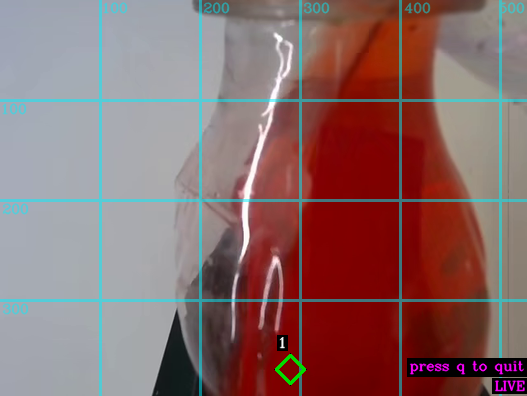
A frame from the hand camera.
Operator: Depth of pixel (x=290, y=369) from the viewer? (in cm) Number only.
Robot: 6.6
